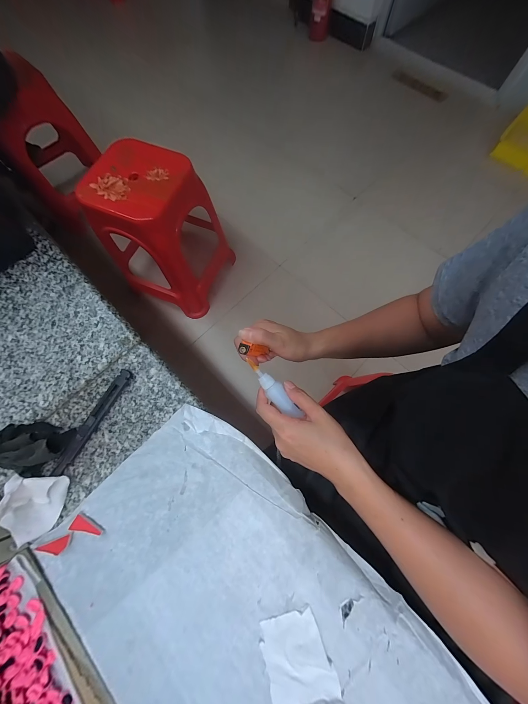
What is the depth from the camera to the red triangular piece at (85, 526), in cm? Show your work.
Opposite edges: (69, 526), (103, 532)
Physical size across the line of sight ≈ 3.7 cm
Size in the image = √((103 − 69)² + (532 − 526)²) = 35 px
Focal length ≈ 240 px
Depth = focal length × physical size ÷ size in the image = 240 × 3.7 ÷ 35 = 25.4 cm
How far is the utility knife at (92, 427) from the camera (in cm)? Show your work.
Opposite edges: (129, 371), (52, 476)
Physical size across the line of sight ≈ 15.6 cm
Size in the image = √((129 − 52)² + (476 − 371)²) = 130 px
Depth = focal length × physical size ÷ size in the image = 240 × 15.6 ÷ 130 = 28.8 cm
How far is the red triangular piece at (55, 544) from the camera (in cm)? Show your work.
Opposite edges: (35, 550), (71, 535)
Physical size across the line of sight ≈ 4.1 cm
Size in the image = √((71 − 35)² + (550 − 535)²) = 39 px
Depth = focal length × physical size ÷ size in the image = 240 × 4.1 ÷ 39 = 25.2 cm
